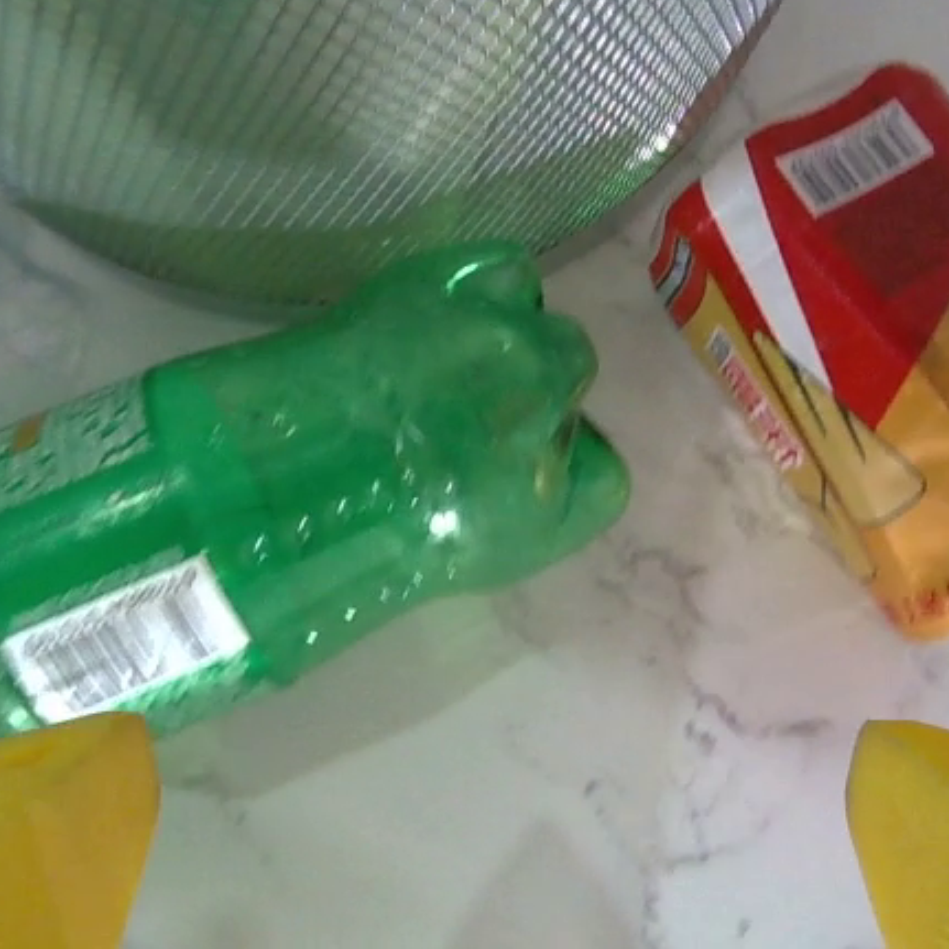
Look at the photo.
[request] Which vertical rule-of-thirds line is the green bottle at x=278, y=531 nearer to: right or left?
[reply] left
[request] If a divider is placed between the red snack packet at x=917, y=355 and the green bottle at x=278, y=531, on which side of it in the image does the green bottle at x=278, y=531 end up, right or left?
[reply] left
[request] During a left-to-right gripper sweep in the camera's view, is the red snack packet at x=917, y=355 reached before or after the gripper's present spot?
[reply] after
